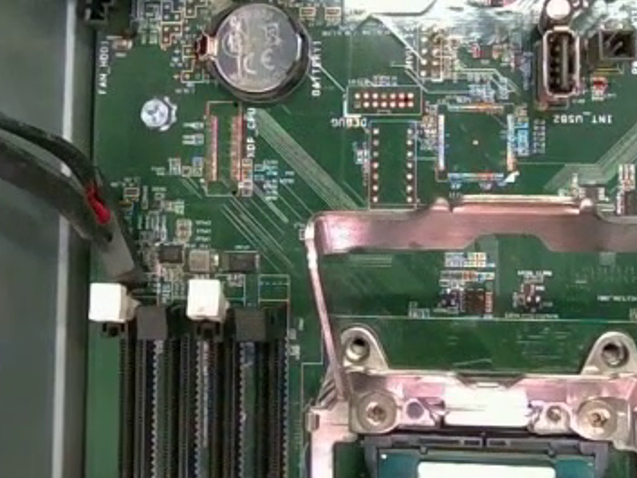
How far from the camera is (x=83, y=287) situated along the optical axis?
16.9cm

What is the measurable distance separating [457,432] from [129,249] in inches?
3.04

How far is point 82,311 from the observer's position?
16.9 centimetres

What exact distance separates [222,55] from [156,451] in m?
0.088

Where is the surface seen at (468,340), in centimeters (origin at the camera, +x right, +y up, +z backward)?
(3.3, -2.2, -15.8)

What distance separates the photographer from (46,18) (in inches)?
6.17

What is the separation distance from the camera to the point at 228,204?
0.525 feet

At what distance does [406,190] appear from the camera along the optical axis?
157mm

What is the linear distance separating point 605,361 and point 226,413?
3.23 inches

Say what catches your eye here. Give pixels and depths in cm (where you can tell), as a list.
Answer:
- coin battery (255, 53): 15.2 cm
- cpu cover (507, 229)

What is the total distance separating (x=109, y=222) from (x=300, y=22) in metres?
0.058

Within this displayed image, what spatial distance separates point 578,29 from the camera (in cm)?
15.0

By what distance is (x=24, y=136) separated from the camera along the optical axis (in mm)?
131

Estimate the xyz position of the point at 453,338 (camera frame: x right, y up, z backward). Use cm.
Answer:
(3.0, -2.2, -15.8)

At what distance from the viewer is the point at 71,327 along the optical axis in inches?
6.58
